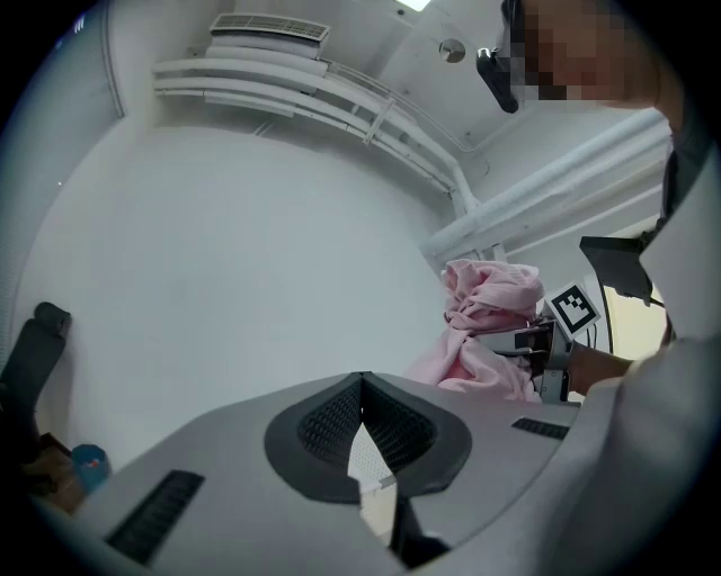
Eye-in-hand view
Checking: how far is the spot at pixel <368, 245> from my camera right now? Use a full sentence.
The spot at pixel <368, 245> appears at a camera distance of 109.7 centimeters.
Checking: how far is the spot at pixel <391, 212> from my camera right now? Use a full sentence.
The spot at pixel <391, 212> appears at a camera distance of 129.0 centimeters.
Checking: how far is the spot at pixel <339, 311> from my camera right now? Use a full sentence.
The spot at pixel <339, 311> appears at a camera distance of 89.6 centimeters.
